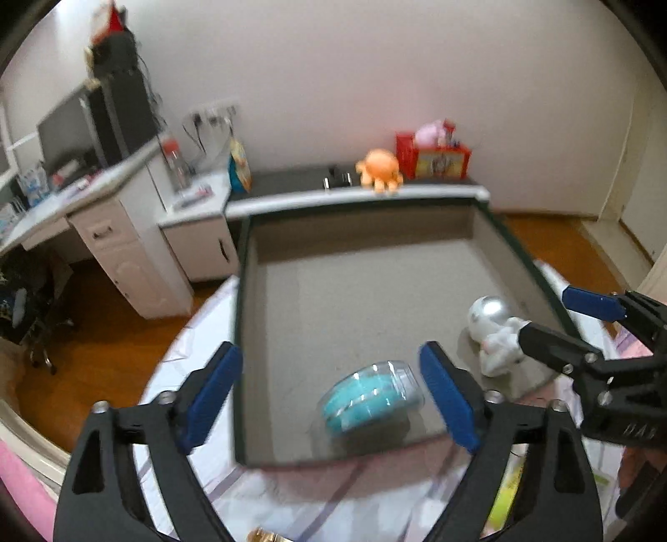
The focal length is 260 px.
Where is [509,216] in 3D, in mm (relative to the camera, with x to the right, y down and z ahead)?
(1400, -447, 1569)

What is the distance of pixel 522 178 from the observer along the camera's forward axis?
1323mm

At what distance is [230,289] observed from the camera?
0.873ft

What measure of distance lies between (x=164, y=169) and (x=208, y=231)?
0.393 meters

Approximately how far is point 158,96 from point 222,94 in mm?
337

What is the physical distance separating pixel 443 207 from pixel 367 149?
1.042m

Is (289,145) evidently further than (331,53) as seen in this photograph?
Yes

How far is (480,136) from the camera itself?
3.670ft

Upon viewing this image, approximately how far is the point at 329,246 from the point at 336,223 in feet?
0.091

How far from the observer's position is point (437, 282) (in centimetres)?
25.5

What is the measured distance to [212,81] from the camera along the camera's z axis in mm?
812

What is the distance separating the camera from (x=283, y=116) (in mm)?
1002

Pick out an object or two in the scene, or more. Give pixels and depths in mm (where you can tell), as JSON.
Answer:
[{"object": "white desk", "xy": [104, 217]}, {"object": "shallow dark-rimmed box", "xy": [246, 317], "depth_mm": 206}]

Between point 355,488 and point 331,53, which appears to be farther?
point 331,53

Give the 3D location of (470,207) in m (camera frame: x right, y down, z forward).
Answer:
(0.181, -0.085, 0.280)

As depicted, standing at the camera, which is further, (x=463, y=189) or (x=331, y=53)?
(x=463, y=189)

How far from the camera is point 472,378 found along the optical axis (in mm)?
78

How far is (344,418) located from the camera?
0.439ft
